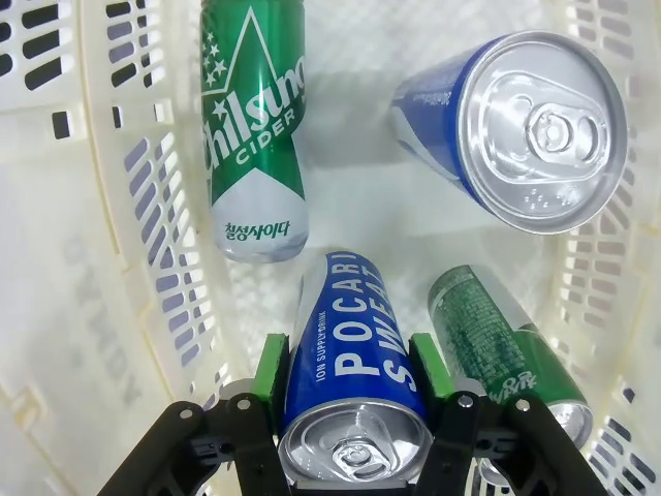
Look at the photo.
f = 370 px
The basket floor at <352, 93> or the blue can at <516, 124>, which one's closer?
Going with the blue can.
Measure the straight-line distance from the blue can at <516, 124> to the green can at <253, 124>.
Close to 113 millimeters.
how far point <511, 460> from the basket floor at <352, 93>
It comes to 187 millimeters.
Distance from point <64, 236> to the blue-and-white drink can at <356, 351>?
Somewhere around 107 millimeters.
